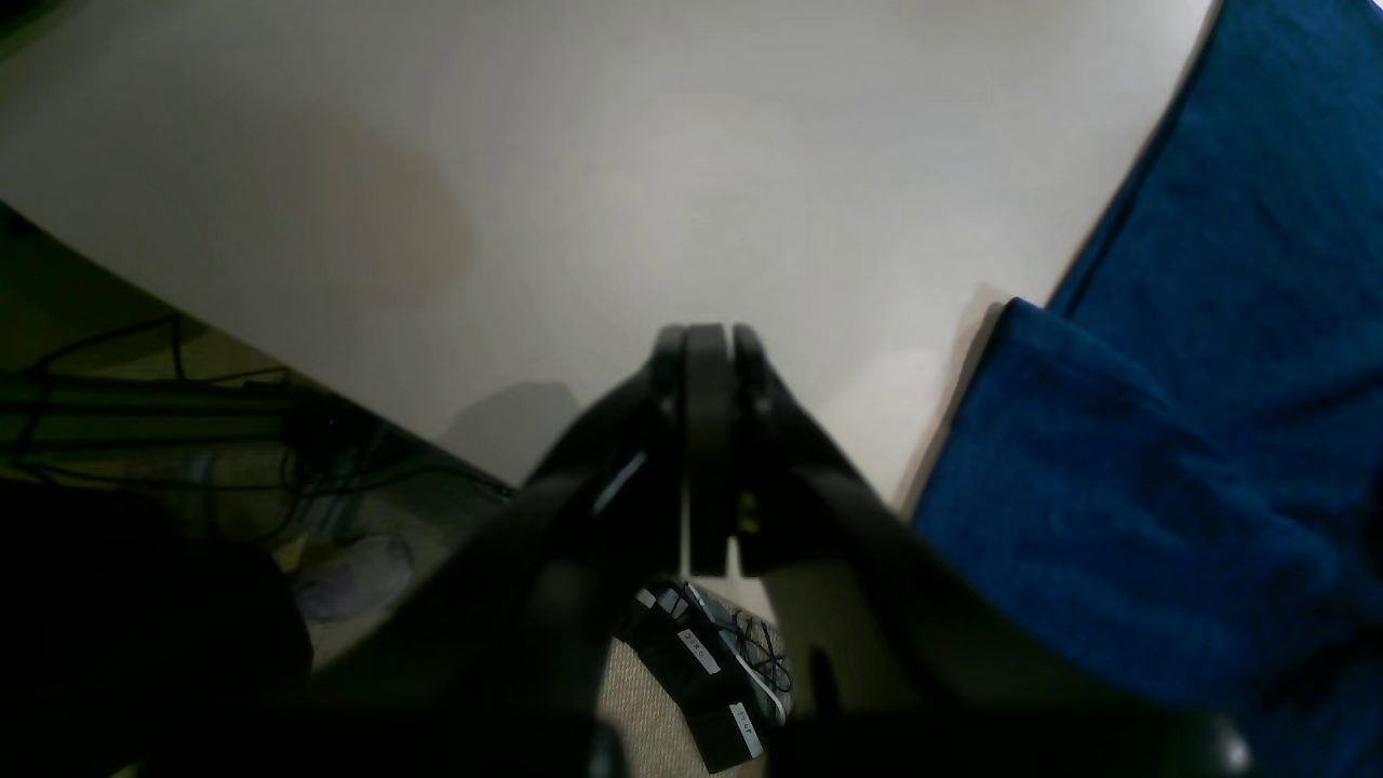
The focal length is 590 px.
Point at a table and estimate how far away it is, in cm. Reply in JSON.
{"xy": [648, 163], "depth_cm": 18.6}
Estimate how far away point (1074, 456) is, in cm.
18.4
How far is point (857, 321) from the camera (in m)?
0.18
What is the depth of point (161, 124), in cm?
18.2
